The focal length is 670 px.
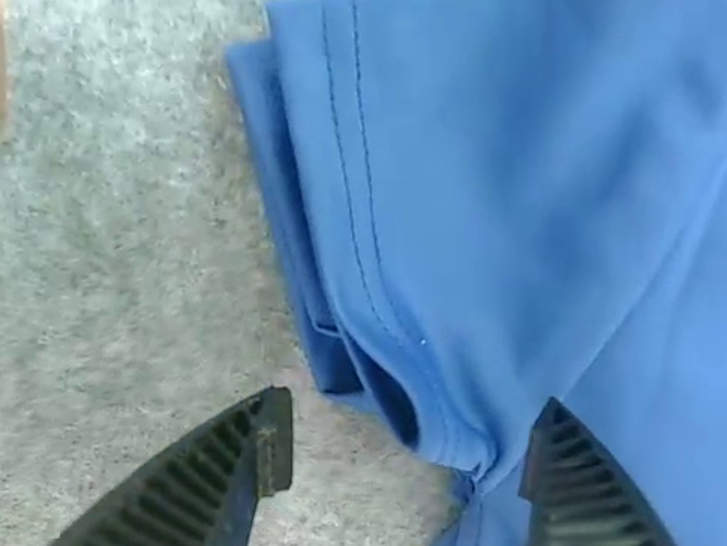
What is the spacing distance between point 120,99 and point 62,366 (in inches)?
2.88

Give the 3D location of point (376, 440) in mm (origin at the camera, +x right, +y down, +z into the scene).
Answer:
(4, 48, 192)

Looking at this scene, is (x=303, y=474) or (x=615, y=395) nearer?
(x=615, y=395)

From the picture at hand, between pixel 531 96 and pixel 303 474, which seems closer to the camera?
pixel 531 96

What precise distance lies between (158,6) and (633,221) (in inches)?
4.30

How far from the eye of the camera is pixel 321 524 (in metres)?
0.205

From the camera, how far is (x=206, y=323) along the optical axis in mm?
175

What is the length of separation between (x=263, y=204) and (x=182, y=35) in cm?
4.0

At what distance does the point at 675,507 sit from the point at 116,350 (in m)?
0.149

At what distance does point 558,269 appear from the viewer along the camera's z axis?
5.93 inches

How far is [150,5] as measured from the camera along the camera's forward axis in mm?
141

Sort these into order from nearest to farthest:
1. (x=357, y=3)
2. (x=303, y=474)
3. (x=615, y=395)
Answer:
(x=357, y=3), (x=615, y=395), (x=303, y=474)

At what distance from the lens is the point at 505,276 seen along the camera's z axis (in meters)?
0.152

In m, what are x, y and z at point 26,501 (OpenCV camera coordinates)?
(-0.099, 0.067, 0.194)

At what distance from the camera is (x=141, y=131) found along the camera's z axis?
0.500ft

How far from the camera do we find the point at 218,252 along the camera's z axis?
0.167m

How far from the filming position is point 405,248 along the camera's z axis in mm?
145

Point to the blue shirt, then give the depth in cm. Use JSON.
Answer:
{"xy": [549, 209], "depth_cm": 14.8}
